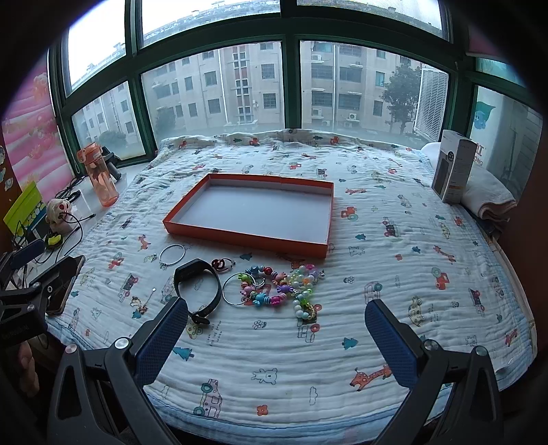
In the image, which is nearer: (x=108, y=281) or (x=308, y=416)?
(x=308, y=416)

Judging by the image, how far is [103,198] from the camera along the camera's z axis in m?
0.512

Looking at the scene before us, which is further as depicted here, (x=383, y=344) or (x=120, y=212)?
(x=120, y=212)

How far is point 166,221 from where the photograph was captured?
0.375 metres

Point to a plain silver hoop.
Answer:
[236, 291]

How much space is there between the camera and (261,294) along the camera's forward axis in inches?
10.58

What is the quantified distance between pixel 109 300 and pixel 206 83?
0.741 meters

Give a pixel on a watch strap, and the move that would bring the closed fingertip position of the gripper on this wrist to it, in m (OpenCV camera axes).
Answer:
(197,288), offset (-0.115, 0.039, 0.159)

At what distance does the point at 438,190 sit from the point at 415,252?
0.889ft

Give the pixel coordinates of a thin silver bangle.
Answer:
[171, 255]

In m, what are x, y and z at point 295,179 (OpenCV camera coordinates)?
(0.044, -0.127, 0.452)

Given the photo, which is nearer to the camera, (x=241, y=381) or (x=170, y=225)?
(x=241, y=381)

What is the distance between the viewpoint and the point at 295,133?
0.652 m

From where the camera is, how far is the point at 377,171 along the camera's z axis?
1.712ft

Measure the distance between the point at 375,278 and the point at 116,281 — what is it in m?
0.433

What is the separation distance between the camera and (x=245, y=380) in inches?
7.41

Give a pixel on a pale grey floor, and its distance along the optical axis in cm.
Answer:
(257, 210), 41.7 cm

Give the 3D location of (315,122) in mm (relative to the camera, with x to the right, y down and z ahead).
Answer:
(145, -407, 662)

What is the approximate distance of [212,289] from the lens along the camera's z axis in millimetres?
287

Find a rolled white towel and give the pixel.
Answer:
(490, 195)

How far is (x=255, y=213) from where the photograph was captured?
411 mm

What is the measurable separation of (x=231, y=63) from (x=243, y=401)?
86.0cm
